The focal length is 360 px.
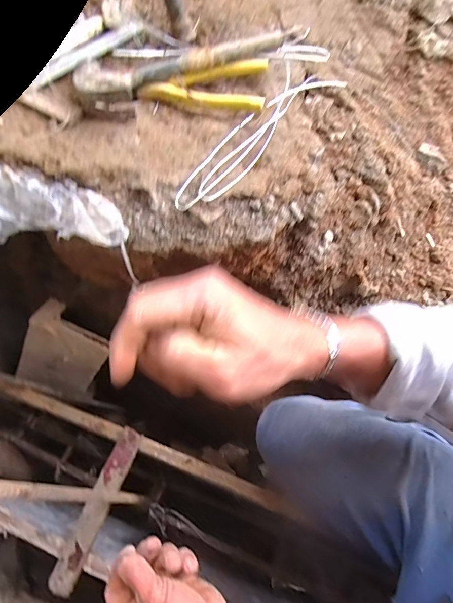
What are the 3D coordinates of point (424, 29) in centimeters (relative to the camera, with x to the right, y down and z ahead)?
(36.0, -49.5, 65.6)

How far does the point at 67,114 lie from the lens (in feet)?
1.335

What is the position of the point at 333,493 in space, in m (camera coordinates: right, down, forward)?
(0.110, 0.198, 0.371)

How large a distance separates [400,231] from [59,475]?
2.393 feet

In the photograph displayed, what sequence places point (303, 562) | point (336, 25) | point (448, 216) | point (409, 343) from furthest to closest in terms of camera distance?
point (303, 562), point (336, 25), point (448, 216), point (409, 343)

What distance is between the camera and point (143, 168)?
0.374 metres

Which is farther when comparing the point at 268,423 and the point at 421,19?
the point at 421,19

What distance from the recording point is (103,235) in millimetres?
345

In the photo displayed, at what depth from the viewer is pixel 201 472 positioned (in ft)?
1.713

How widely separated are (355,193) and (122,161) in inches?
10.23

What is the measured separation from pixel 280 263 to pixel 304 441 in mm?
193

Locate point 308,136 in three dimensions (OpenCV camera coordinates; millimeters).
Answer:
(91, -184, 400)

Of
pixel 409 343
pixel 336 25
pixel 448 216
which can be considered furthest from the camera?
pixel 336 25

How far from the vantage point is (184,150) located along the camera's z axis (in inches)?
15.38

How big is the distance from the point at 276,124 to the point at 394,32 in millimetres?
460

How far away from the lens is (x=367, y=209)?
41.7 centimetres

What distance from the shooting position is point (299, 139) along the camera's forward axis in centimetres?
39.5

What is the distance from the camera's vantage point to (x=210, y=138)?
39.9cm

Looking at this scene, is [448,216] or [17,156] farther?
[448,216]

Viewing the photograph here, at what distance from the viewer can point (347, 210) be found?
41.3 cm

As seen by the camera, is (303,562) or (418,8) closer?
(418,8)

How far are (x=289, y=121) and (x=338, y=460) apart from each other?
379 millimetres

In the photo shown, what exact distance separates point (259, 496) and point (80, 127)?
529 millimetres
